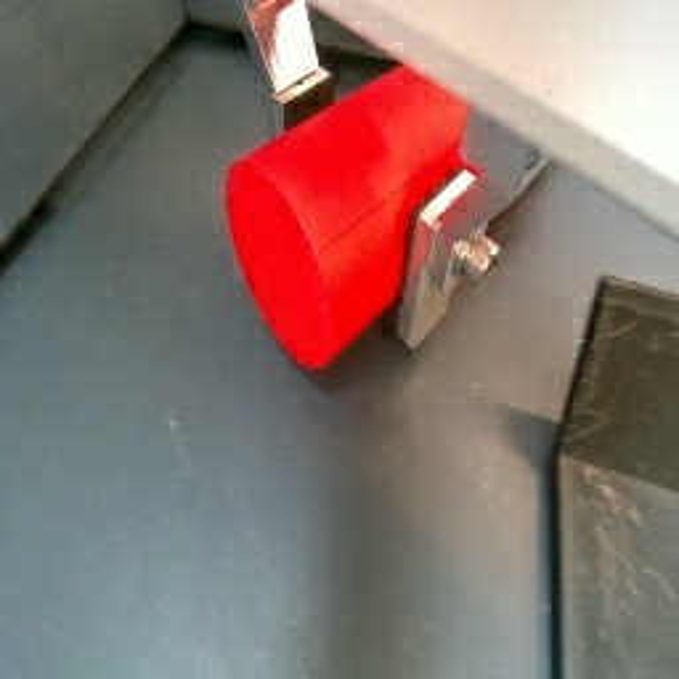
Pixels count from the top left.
- point (x=367, y=582) depth value: 4.5 inches.
- measured distance point (x=176, y=571) to point (x=78, y=460): 1.7 inches.
- camera range to point (x=176, y=571): 4.5 inches.
- point (x=78, y=460) distance from lens: 5.0 inches.
- depth at point (x=43, y=423): 5.2 inches.
- 3D dist point (x=385, y=417) to point (x=619, y=481): 2.7 inches.
- camera depth of point (x=619, y=481): 4.7 inches.
